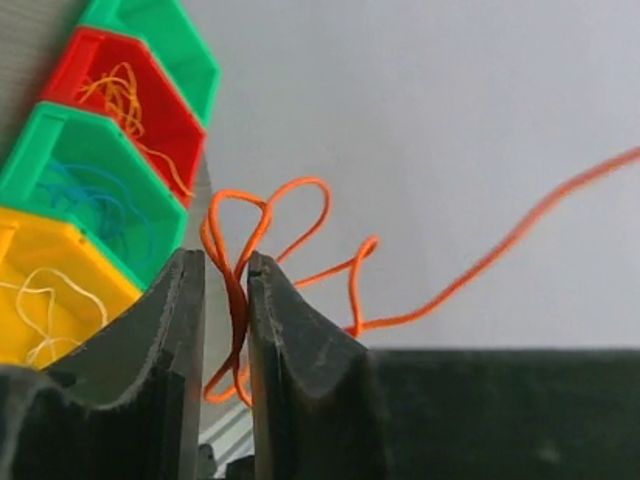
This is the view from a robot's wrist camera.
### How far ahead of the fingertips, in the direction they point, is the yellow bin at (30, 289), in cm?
17.7

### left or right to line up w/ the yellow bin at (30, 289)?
left

